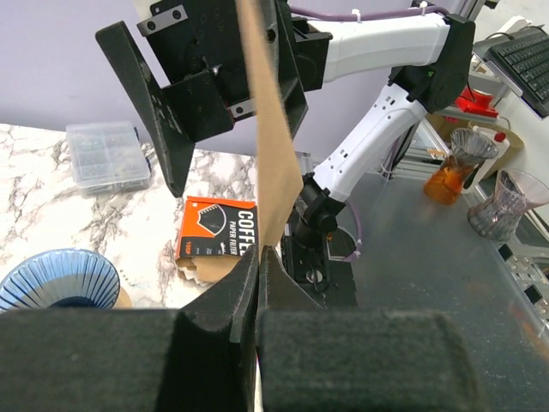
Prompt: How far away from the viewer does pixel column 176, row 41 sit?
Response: In this image, the depth of pixel column 176, row 41 is roughly 24.7 centimeters.

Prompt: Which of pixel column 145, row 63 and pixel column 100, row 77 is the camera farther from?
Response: Of the pair pixel column 145, row 63 and pixel column 100, row 77, the one farther out is pixel column 100, row 77.

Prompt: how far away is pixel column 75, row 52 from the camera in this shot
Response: From the viewpoint of this photo, pixel column 75, row 52 is 69.3 centimeters away.

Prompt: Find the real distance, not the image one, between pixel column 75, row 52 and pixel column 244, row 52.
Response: The distance from pixel column 75, row 52 to pixel column 244, row 52 is 63.4 centimeters.

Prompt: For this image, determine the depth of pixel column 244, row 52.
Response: Pixel column 244, row 52 has a depth from the camera of 24.6 centimeters.

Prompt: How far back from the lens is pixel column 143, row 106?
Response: The camera sees pixel column 143, row 106 at a depth of 22.7 centimeters.

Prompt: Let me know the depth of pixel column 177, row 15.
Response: Relative to the camera, pixel column 177, row 15 sits at a depth of 23.6 centimeters.

